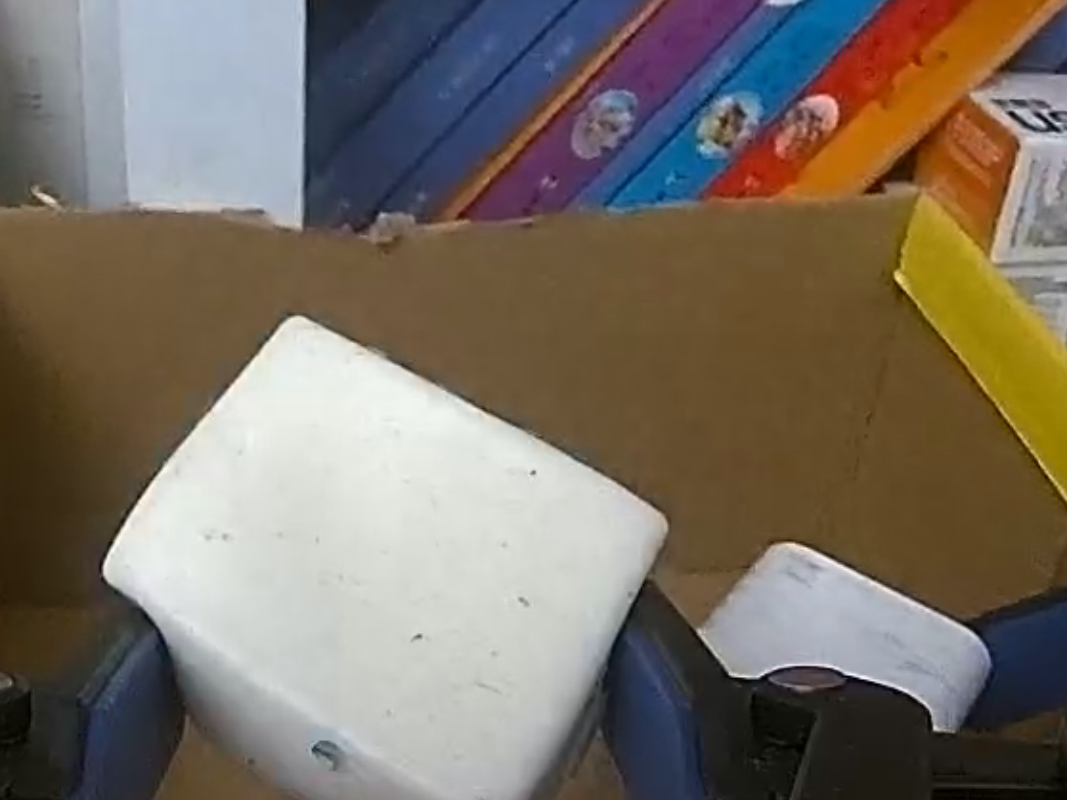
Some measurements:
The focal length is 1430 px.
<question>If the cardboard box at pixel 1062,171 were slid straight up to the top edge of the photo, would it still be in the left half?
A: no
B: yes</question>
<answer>A</answer>
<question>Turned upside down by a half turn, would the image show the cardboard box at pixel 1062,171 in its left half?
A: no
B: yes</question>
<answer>B</answer>
